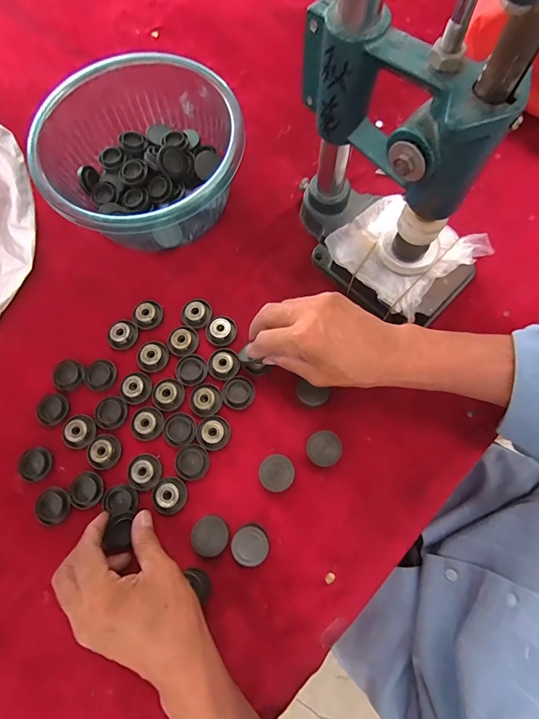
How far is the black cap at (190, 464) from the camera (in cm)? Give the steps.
Endpoints: (192, 443), (192, 481)
Physical size ≈ 3.6 cm
Apparent size = 481 − 443 = 38 px
Focal length ≈ 380 px
Distance from the camera = focal length × physical size ÷ apparent size = 380 × 3.6 ÷ 38 = 36.0 cm
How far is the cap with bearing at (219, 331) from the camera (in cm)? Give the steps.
Endpoints: (205, 331), (237, 331)
Physical size ≈ 3.3 cm
Apparent size = 237 − 205 = 32 px
Distance from the camera = focal length × physical size ÷ apparent size = 380 × 3.3 ÷ 32 = 39.2 cm
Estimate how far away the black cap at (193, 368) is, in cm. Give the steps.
Endpoints: (175, 370), (207, 370)
Physical size ≈ 3.4 cm
Apparent size = 207 − 175 = 32 px
Distance from the camera = focal length × physical size ÷ apparent size = 380 × 3.4 ÷ 32 = 40.4 cm
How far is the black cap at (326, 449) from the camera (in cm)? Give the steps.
Endpoints: (324, 430), (324, 468)
Physical size ≈ 3.6 cm
Apparent size = 468 − 430 = 38 px
Distance from the camera = focal length × physical size ÷ apparent size = 380 × 3.6 ÷ 38 = 36.0 cm
